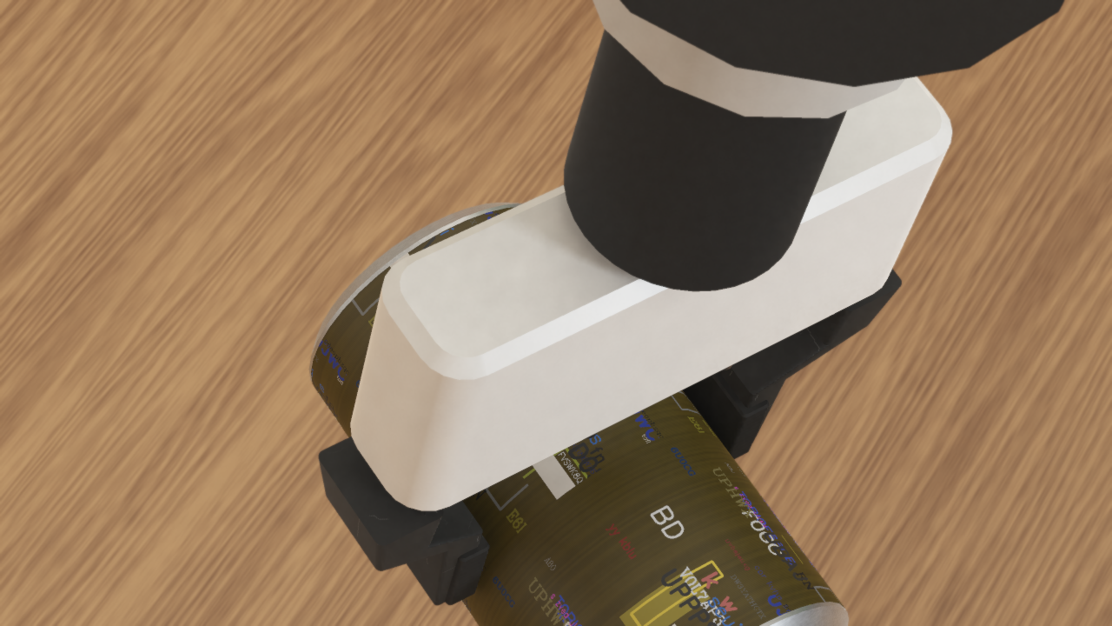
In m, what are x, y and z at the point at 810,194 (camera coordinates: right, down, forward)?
(0.047, -0.022, 0.600)

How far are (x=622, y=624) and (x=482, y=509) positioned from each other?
4.1 centimetres

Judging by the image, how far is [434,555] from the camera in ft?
2.222

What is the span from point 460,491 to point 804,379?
1.170 meters

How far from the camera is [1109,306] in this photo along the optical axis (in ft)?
6.000

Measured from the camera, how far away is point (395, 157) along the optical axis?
1896 mm

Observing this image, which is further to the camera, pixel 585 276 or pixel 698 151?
pixel 585 276

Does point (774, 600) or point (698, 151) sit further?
point (774, 600)

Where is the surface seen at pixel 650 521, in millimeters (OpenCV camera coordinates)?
(20, 43, 678)

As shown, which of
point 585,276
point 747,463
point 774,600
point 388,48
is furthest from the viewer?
point 388,48

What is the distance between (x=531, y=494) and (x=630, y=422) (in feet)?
0.086

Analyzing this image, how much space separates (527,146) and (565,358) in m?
1.296

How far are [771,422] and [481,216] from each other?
3.518 ft

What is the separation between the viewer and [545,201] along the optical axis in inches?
24.22

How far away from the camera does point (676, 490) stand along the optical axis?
26.91 inches

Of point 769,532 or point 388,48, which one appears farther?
point 388,48

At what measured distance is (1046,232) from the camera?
6.115 ft

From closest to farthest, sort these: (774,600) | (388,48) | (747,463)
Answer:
(774,600) → (747,463) → (388,48)

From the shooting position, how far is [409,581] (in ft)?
5.591

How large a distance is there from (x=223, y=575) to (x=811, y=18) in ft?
4.067

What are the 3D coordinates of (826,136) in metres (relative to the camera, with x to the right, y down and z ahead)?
(0.048, -0.031, 0.578)

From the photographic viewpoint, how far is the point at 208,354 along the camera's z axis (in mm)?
1801

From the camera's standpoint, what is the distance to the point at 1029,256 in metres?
1.852
